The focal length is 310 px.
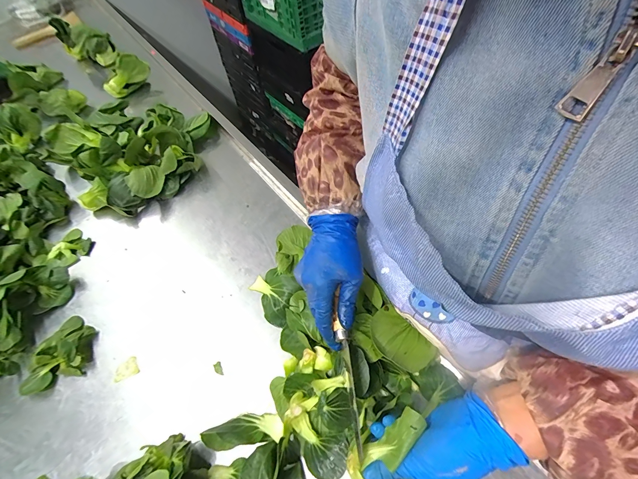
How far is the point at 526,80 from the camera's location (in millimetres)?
143

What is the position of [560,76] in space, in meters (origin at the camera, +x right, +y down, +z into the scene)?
(0.105, -0.071, 0.135)

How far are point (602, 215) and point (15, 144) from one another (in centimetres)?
89.4

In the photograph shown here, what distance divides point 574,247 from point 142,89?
2.960 feet

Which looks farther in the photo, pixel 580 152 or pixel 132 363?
pixel 132 363

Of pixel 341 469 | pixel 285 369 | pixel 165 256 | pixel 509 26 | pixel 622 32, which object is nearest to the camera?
pixel 622 32

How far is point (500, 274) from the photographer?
19.0cm

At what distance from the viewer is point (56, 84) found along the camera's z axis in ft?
2.607

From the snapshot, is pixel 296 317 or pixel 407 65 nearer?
pixel 407 65

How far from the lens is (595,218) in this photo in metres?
0.137

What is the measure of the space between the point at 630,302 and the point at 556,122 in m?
0.085

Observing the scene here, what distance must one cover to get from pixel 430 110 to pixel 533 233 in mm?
86

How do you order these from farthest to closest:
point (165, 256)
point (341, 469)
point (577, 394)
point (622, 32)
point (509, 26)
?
point (165, 256), point (341, 469), point (577, 394), point (509, 26), point (622, 32)

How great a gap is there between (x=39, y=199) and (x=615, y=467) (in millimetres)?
770

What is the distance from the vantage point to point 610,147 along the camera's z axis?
4.97 inches

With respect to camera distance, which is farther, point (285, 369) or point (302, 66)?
point (302, 66)

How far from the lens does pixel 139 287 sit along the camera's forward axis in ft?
1.545

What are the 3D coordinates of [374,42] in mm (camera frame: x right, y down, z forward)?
(38, -135, 213)

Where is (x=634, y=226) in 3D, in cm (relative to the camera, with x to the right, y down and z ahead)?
(13.2, -0.5, 13.0)

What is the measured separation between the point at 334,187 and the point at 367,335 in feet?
0.566

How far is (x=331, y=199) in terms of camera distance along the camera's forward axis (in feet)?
1.155

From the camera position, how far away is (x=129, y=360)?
0.406 m

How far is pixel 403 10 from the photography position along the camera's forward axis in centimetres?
17.7
